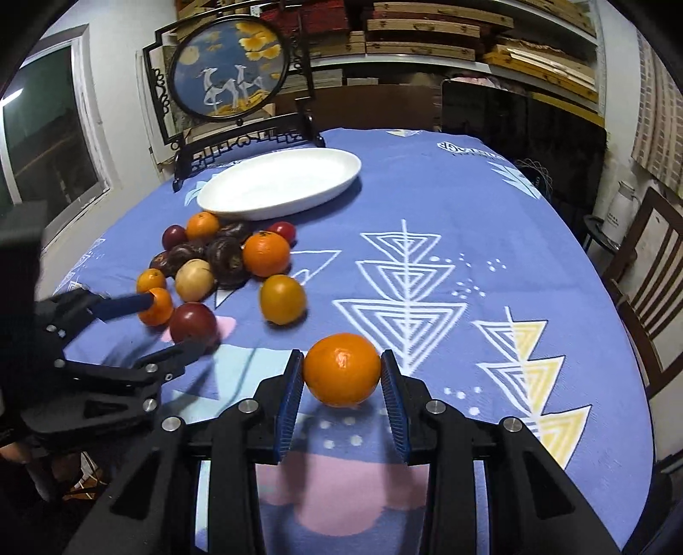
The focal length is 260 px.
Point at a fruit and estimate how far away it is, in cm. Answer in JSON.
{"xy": [342, 365], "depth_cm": 10.4}
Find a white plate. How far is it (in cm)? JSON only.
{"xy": [278, 184], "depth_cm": 39.8}
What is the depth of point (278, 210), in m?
0.283
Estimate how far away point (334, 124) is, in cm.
116.0
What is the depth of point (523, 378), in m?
0.140
